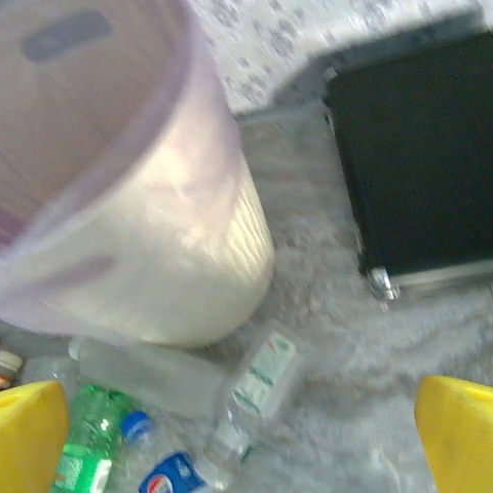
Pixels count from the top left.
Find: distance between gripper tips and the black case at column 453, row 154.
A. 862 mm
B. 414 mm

B

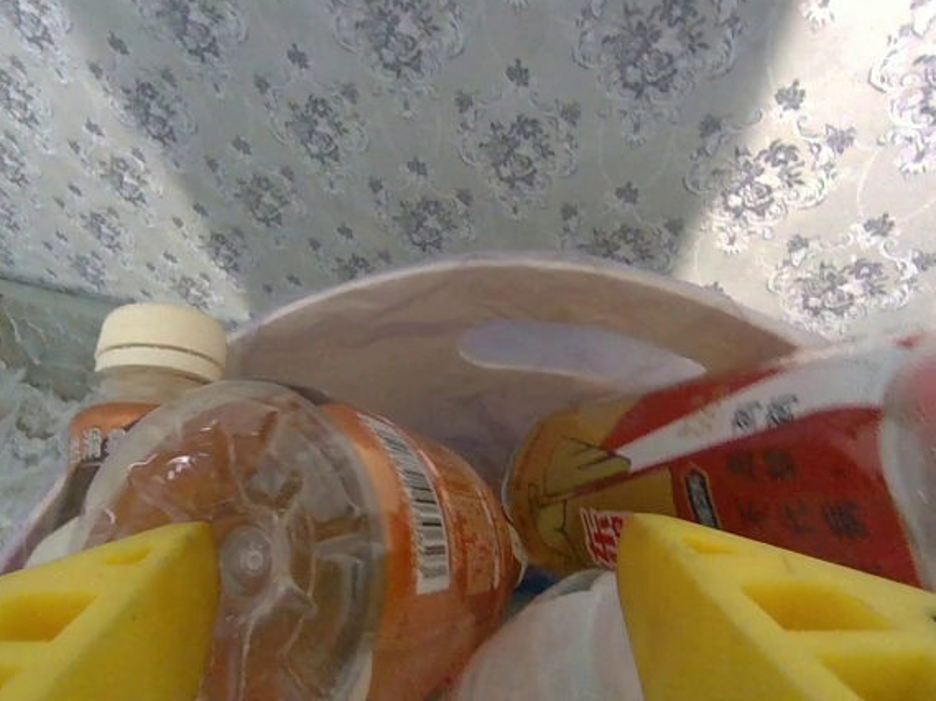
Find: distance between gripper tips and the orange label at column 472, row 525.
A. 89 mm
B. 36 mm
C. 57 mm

B

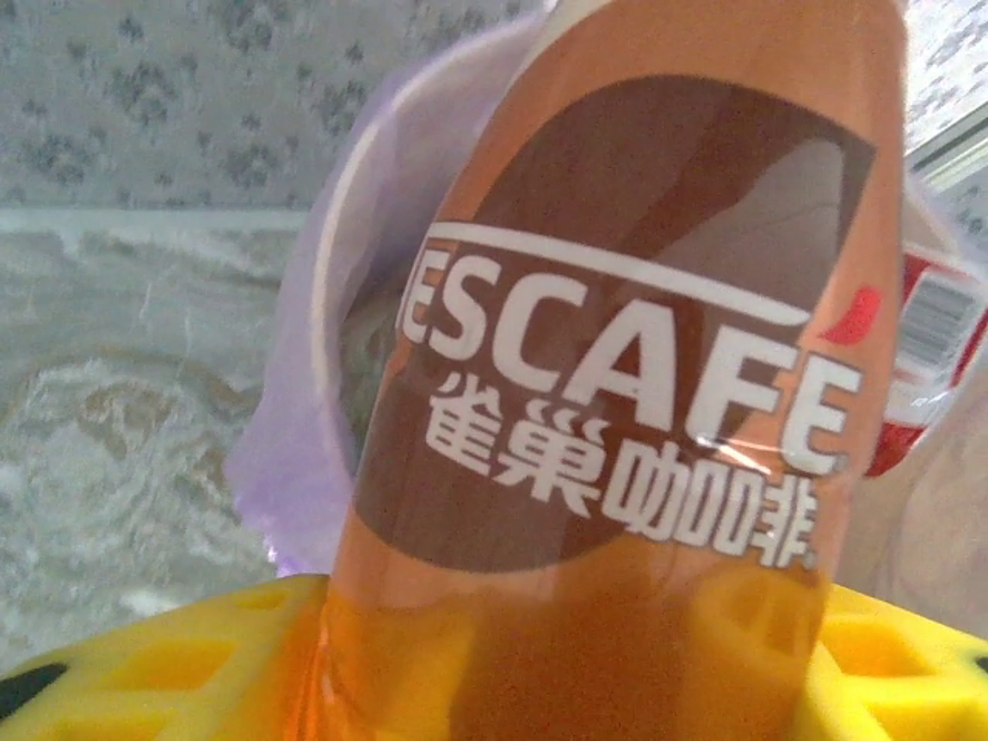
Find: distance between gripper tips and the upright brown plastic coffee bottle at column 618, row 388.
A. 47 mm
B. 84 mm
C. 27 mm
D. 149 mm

A

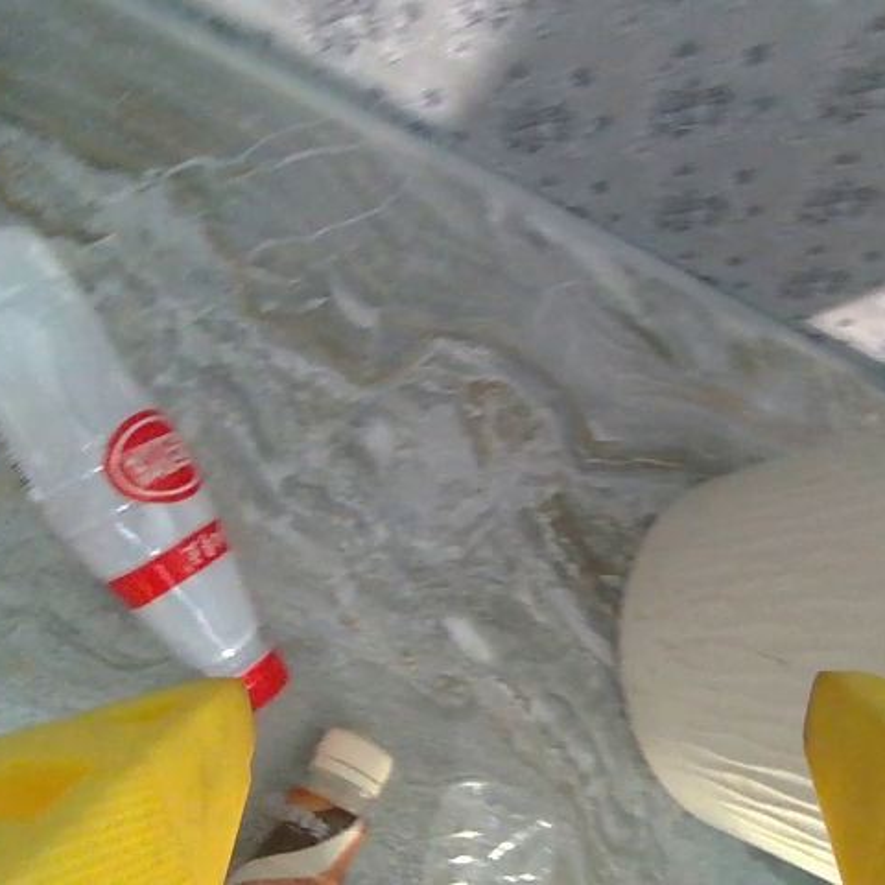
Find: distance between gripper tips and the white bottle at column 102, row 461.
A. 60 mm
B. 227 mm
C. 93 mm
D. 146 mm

B

